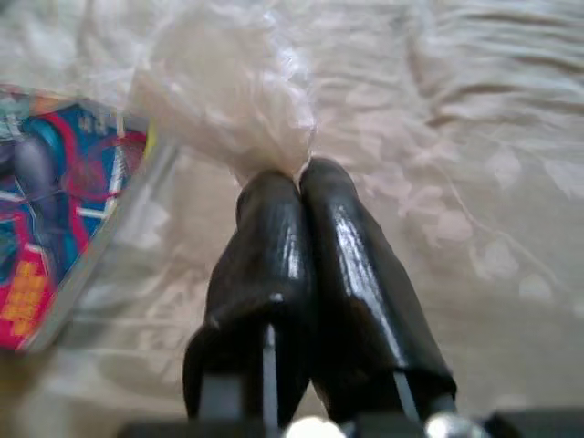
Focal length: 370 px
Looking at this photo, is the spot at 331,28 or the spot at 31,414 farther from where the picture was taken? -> the spot at 331,28
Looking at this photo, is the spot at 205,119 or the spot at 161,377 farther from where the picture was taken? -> the spot at 161,377
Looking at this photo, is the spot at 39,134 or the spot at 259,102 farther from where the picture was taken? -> the spot at 39,134
